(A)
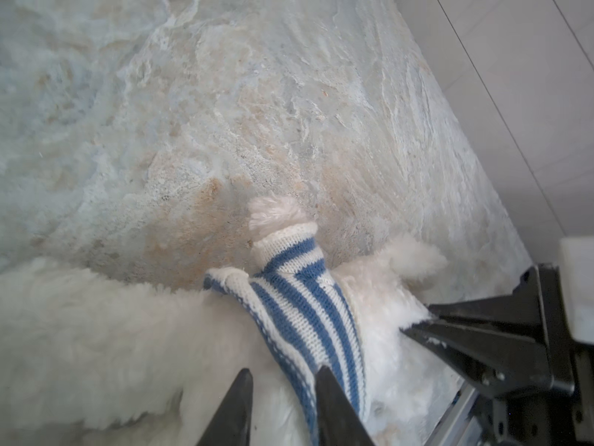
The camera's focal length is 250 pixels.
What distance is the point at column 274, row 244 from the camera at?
152 mm.
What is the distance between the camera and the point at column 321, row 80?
370 mm.
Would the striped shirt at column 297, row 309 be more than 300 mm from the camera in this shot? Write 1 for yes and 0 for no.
0
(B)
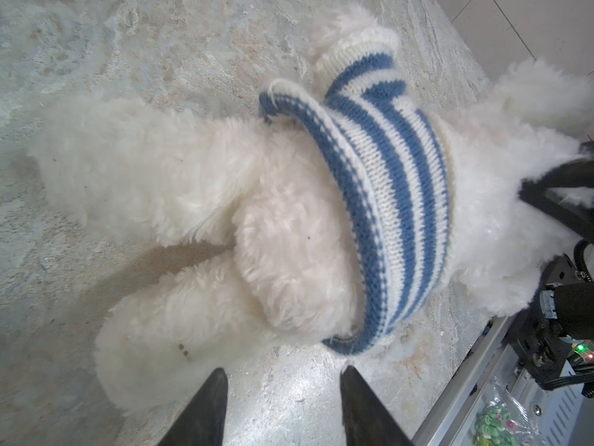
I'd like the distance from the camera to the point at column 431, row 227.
110 mm.
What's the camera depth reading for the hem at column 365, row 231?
89 mm.
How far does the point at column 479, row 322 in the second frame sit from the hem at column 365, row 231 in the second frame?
299 mm.
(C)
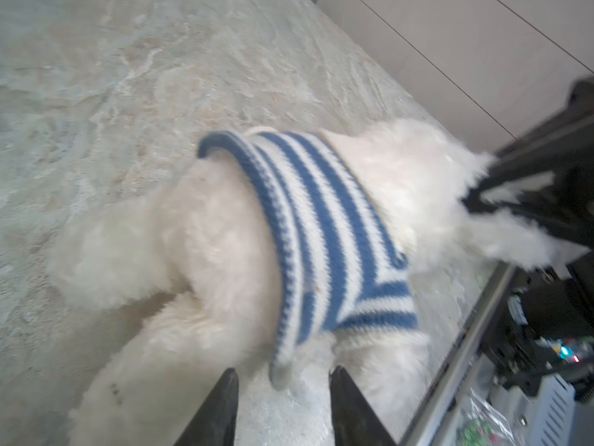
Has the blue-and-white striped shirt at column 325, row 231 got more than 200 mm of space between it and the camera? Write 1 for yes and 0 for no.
0
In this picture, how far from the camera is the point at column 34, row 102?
264 mm.
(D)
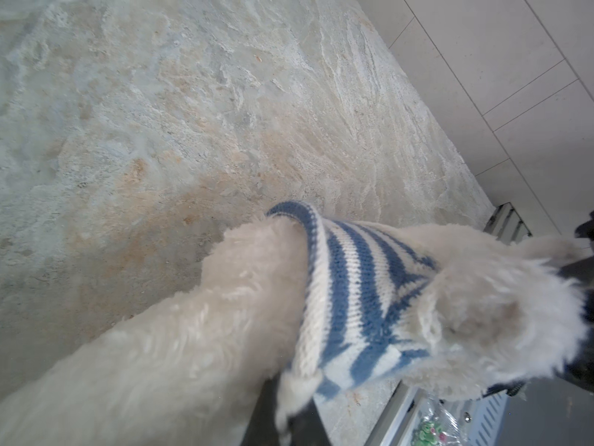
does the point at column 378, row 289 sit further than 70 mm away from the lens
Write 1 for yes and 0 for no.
1
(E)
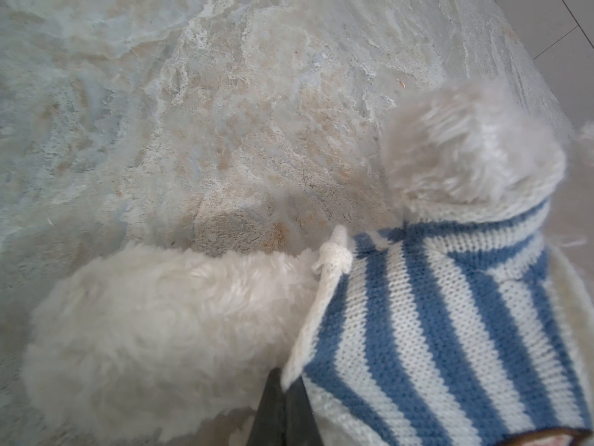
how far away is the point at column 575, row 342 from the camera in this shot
83 mm.
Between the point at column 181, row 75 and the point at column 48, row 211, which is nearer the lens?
The point at column 48, row 211.
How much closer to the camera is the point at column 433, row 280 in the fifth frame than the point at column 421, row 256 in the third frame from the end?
71 mm.
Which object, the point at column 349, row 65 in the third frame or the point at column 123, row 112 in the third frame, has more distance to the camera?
The point at column 349, row 65 in the third frame.
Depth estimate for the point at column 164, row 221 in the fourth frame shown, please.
214 mm.
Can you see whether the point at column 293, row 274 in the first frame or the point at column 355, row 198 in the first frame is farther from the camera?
The point at column 355, row 198 in the first frame.
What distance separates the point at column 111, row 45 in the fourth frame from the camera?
247 mm.
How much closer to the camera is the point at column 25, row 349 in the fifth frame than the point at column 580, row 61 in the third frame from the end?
351 mm.
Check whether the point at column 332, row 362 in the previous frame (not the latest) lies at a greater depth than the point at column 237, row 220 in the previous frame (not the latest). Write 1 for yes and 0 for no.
0
